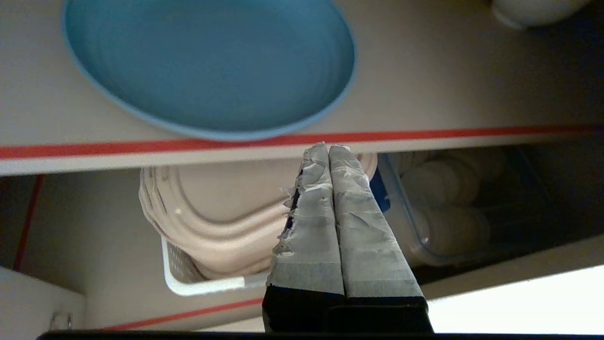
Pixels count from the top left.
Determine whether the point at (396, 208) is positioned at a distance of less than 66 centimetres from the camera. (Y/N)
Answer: Y
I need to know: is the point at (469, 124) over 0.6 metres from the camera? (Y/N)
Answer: N
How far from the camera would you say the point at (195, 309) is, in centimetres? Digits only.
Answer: 50.8
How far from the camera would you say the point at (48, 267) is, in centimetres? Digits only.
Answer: 48.0
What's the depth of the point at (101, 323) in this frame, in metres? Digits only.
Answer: 0.467
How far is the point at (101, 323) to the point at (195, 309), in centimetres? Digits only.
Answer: 13.6
